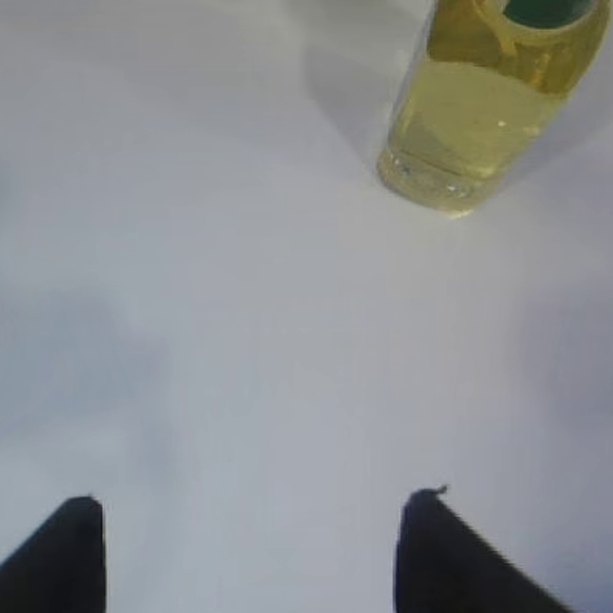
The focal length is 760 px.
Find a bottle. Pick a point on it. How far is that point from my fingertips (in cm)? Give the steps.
Where the fingertips would meet: at (252, 548), depth ≈ 12.0 cm
Bottle: at (497, 65), depth ≈ 26.6 cm
Forward = object depth - fingertip depth = 26.6 - 12.0 = 14.6 cm
Right of the fingertips ≈ 8.7 cm
Down from the fingertips ≈ -12.9 cm
Total distance = √(forward² + right² + down²) = √(14.6² + 8.7² + (-12.9)²) = 21.3 cm
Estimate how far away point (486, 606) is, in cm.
8.6
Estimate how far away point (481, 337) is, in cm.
38.1
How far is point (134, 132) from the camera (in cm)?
40.0
